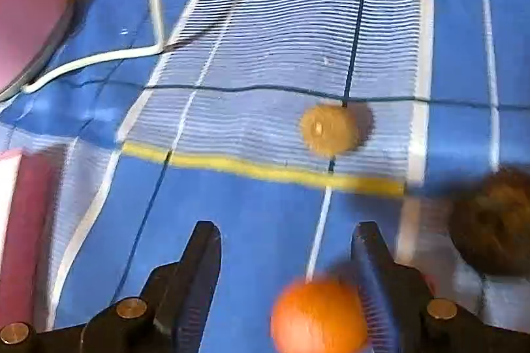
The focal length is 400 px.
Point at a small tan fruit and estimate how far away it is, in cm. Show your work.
Location: (327, 130)
Endpoints: (302, 138), (355, 121)
Apparent span = sqrt((355 - 302)^2 + (138 - 121)^2) = 56 px
Physical span: about 2.5 cm
Depth = focal length * physical span / apparent span = 400 * 2.5 / 56 = 17.9 cm
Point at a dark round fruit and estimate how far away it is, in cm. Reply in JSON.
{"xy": [502, 230], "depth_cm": 13.1}
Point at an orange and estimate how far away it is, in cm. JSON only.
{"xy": [316, 325], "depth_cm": 12.1}
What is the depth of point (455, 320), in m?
0.07
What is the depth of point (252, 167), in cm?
19.7
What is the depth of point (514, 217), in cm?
13.0
